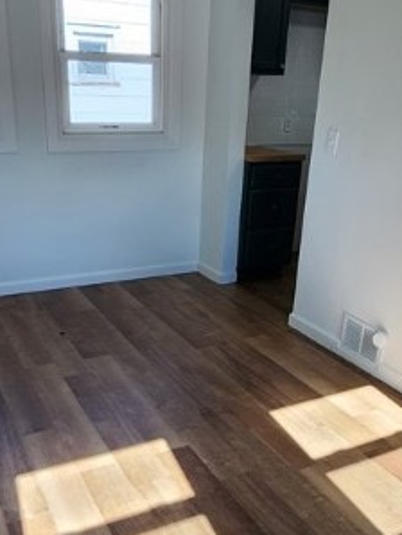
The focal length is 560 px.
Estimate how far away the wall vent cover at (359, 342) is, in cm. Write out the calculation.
Edge pixels: (340, 332), (379, 346)
Physical size ≈ 22.8 cm
Apparent size = √((379 - 340)² + (346 - 332)²) = 41 px
Depth = focal length × physical size / apparent size = 560 × 22.8 / 41 = 311.4 cm
